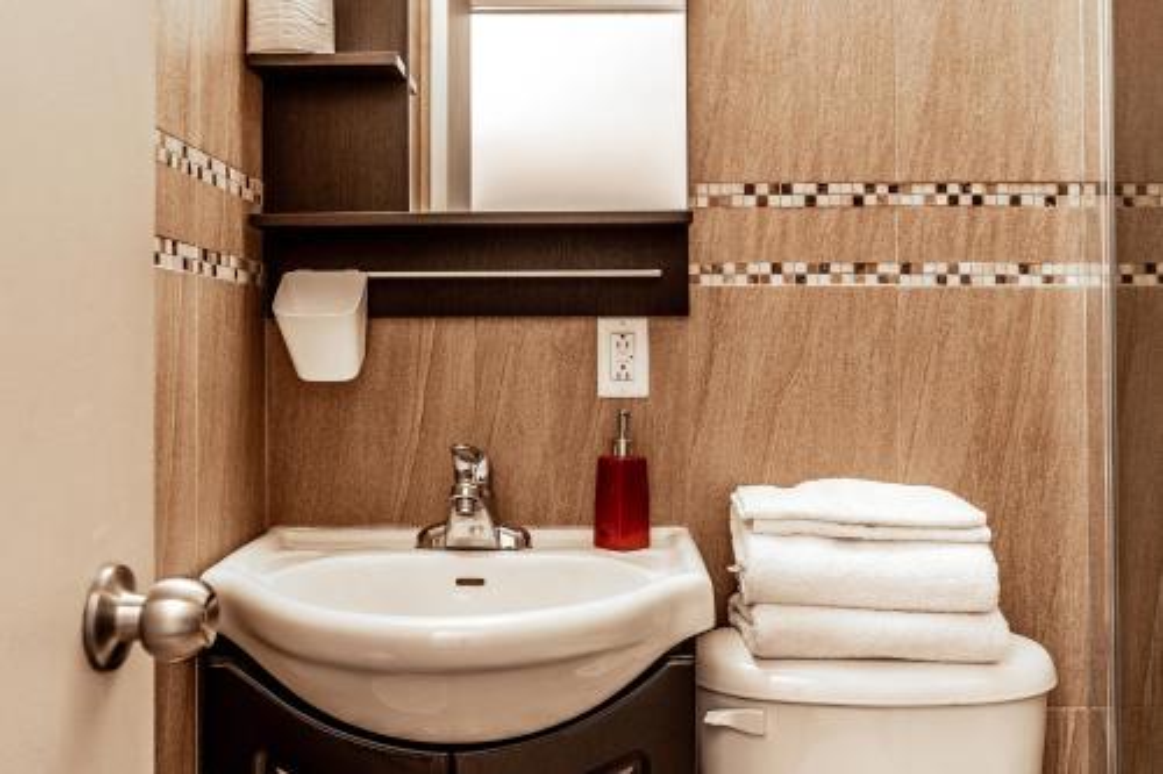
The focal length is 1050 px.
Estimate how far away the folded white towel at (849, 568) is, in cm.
136.9
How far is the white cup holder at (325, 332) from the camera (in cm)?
156.9
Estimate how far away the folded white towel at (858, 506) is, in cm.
143.4
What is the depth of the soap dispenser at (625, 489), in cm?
151.7
